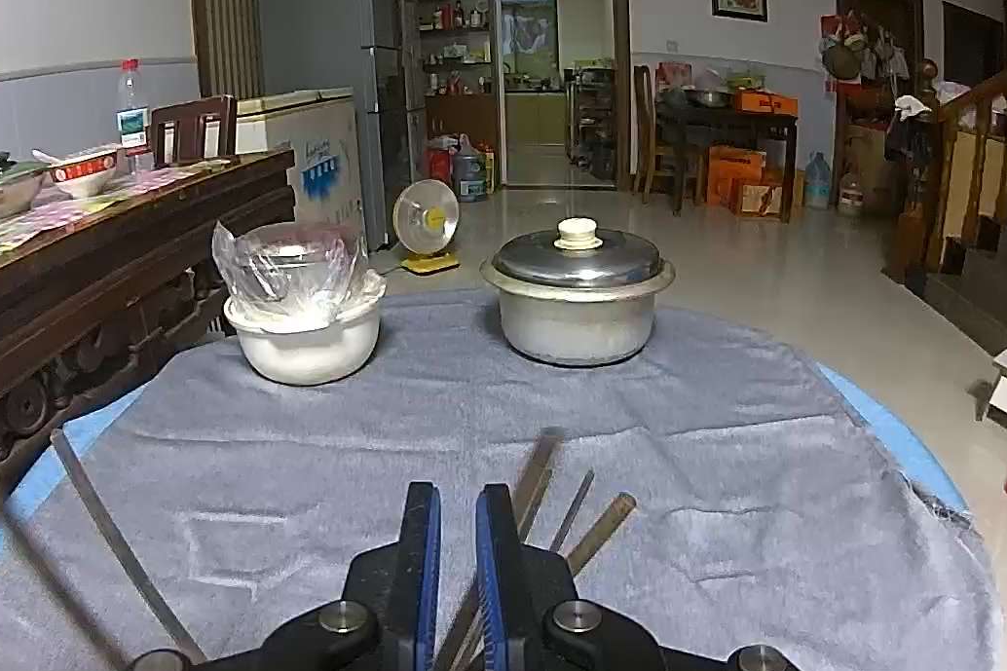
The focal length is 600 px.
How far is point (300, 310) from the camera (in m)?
0.589
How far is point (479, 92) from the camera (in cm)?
452.0
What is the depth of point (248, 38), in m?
2.740
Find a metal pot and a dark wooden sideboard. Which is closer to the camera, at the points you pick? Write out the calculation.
Metal pot: pixel (577, 291), depth ≈ 59.3 cm
Dark wooden sideboard: pixel (41, 335), depth ≈ 50.6 cm
Compare the depths: 50.6 < 59.3
Answer: dark wooden sideboard
